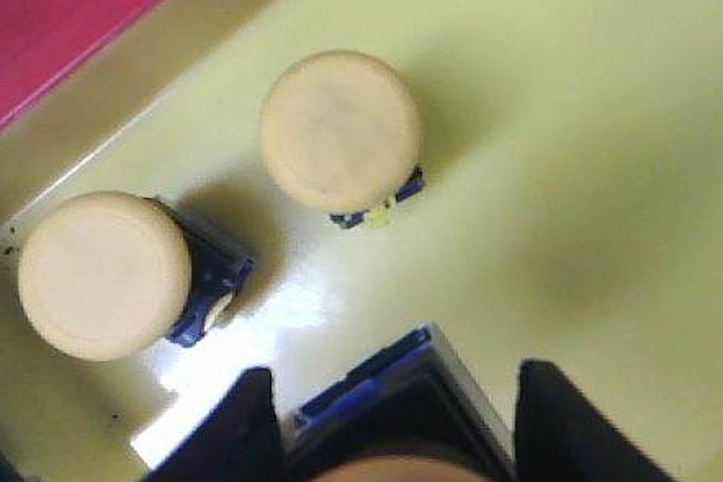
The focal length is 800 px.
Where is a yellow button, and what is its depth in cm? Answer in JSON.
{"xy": [103, 267], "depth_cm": 18.6}
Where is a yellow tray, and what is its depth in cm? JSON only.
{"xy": [664, 64], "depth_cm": 26.5}
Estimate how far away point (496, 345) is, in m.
0.262
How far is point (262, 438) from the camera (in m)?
0.094
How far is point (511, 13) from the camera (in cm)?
26.8
